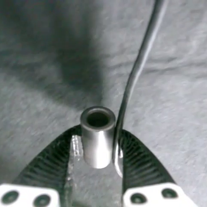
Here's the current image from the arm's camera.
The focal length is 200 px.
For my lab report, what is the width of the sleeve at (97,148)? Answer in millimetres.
19 mm.
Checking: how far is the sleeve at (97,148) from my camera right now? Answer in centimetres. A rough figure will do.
12 cm.
